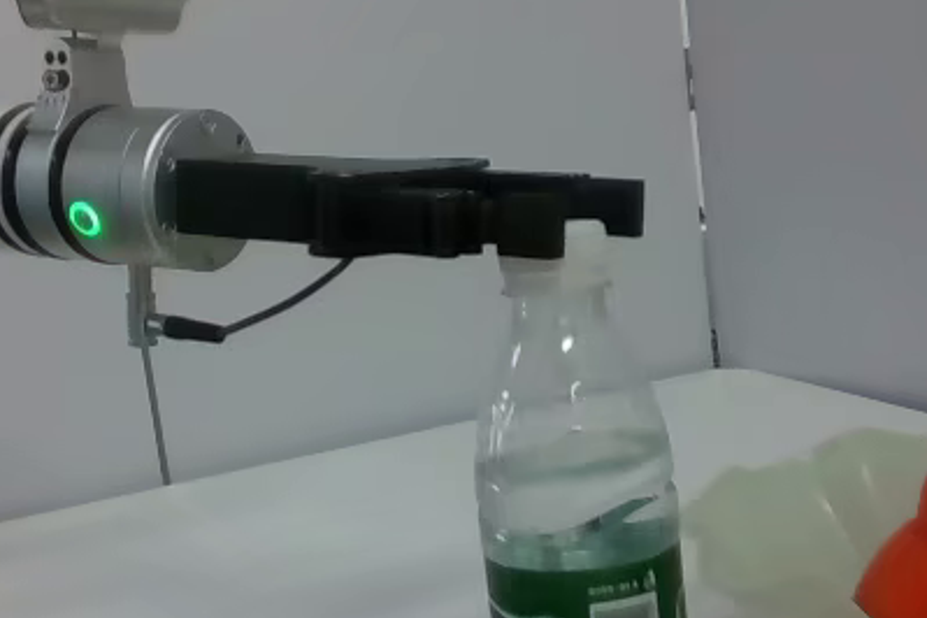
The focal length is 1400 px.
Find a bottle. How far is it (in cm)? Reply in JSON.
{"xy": [579, 500], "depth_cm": 39.3}
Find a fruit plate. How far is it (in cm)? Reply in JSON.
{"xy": [786, 535], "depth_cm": 54.9}
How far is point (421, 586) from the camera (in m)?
0.642
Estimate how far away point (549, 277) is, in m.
0.400
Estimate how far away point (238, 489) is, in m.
0.845
